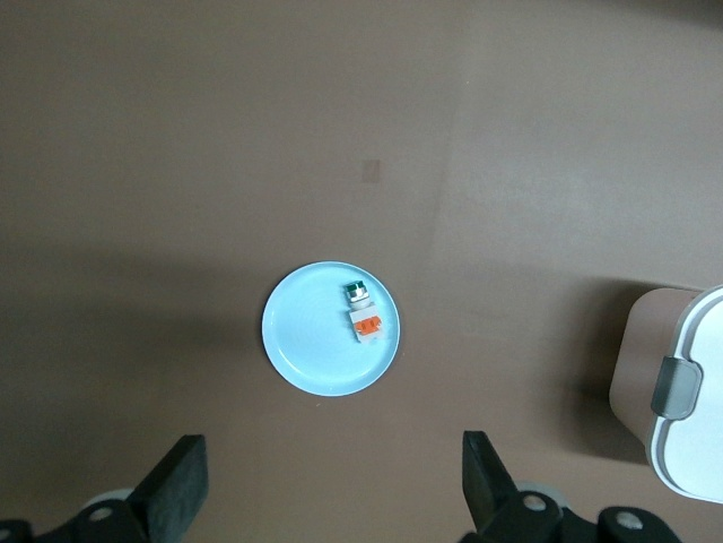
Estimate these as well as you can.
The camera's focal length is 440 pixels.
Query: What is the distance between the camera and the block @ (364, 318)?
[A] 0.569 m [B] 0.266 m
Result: [A]
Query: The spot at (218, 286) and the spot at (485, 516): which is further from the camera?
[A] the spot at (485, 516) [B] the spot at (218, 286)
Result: [B]
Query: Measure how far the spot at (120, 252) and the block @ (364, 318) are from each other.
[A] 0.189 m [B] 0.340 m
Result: [B]
